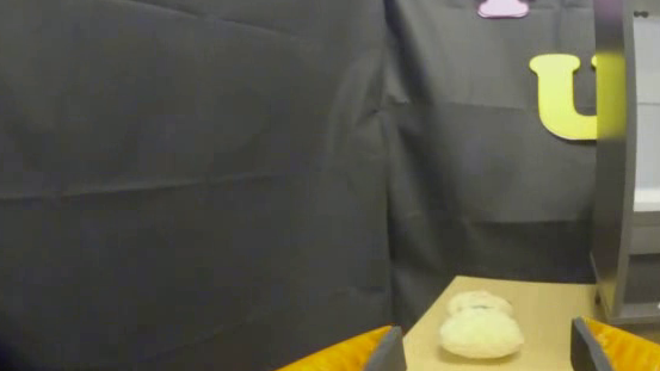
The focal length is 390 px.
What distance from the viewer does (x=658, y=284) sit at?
1.490 feet

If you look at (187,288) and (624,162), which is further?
(187,288)

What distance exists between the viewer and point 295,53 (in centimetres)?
92.0

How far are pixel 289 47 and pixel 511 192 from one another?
2.425 ft

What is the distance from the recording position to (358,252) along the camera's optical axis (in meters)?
1.056

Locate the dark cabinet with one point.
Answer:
(612, 172)

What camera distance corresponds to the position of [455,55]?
1040mm

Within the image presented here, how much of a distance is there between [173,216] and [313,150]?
41.2 centimetres

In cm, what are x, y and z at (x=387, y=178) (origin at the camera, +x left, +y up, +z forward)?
(-17.3, 2.5, 114.3)

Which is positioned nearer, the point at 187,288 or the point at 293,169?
the point at 187,288

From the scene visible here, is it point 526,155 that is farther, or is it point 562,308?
point 526,155

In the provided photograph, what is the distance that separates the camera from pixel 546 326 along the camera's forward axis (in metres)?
0.619

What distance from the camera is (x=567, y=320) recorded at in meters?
0.620

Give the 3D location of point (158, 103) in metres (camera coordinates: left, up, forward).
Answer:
(0.350, 0.155, 0.681)

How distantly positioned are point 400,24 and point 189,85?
0.725m

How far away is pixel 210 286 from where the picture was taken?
757 mm

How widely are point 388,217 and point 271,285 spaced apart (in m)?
0.458

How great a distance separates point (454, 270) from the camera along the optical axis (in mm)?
1097
